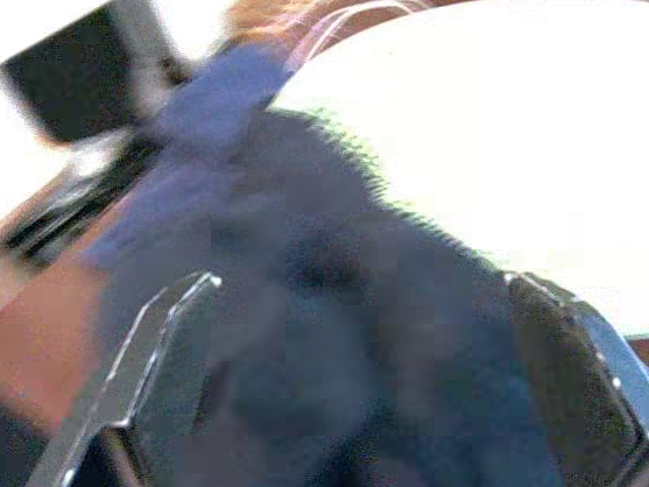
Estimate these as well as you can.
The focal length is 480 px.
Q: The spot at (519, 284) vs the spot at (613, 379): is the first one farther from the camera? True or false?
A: True
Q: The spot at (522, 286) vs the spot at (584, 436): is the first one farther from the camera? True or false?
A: True
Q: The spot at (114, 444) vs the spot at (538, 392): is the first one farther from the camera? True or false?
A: False
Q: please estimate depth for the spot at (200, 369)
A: 9.3 cm
